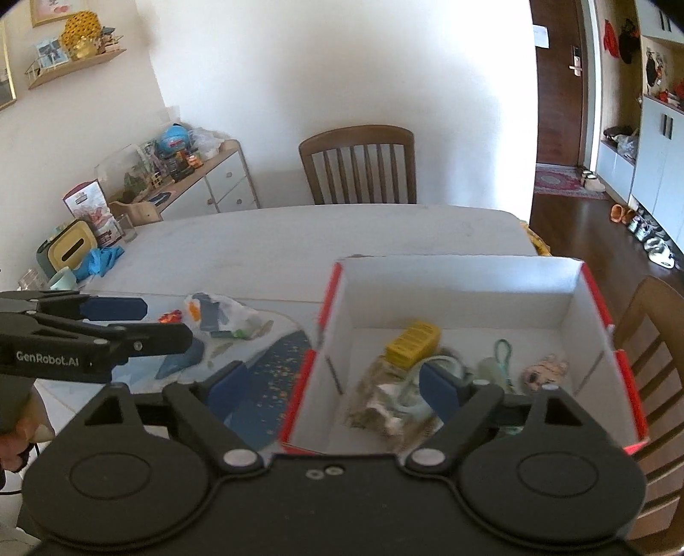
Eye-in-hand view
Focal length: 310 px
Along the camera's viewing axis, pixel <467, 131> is one hundred six centimetres out.
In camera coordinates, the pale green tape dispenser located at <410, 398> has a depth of twenty-eight centimetres.
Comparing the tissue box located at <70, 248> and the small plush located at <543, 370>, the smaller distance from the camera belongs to the small plush.
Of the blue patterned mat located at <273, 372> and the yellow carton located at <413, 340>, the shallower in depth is the yellow carton.
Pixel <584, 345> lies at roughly twenty-five centimetres from the camera.
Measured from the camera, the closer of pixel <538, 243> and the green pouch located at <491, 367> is the green pouch located at <491, 367>.
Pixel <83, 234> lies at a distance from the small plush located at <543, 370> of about one hundred fourteen centimetres.
